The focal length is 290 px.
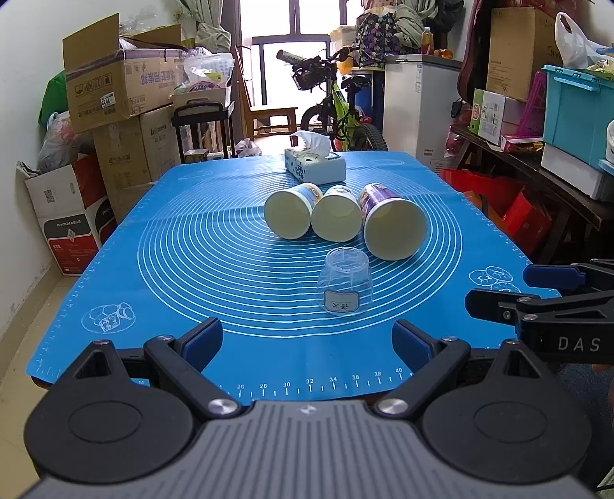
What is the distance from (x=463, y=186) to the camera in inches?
42.39

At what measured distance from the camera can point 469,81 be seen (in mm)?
1045

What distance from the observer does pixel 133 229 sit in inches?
17.68

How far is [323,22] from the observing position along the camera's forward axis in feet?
7.90

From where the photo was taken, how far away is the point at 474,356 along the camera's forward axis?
0.275 feet

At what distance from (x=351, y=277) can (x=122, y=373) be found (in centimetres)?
22.3

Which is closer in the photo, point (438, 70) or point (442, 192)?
point (442, 192)

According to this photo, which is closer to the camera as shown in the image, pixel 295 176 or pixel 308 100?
pixel 295 176

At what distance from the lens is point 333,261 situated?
0.919 ft

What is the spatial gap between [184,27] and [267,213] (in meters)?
1.97

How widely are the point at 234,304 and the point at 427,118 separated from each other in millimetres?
1485

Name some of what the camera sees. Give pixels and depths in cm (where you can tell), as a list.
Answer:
- blue mat (215, 266): 35.5 cm
- small clear plastic cup (344, 282)
- tissue box (314, 164): 53.6 cm
- white freezer (417, 103): 134.7 cm
- bicycle (339, 111)

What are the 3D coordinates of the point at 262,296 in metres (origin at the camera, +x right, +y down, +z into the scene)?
(-0.048, 0.050, 0.310)

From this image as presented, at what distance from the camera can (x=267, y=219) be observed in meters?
0.40

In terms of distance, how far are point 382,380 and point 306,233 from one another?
0.24 meters

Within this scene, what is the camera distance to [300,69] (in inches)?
54.26

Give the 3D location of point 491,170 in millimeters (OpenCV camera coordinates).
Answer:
(867, -375, 1138)

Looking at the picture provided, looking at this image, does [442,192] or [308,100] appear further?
[308,100]
